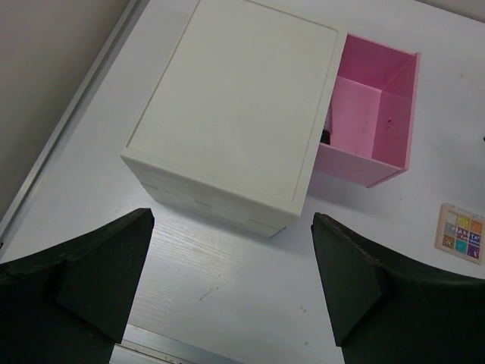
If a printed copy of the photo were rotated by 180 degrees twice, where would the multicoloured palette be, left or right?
right

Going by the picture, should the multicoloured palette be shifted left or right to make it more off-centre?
right

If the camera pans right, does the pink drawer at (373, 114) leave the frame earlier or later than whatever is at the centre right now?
later

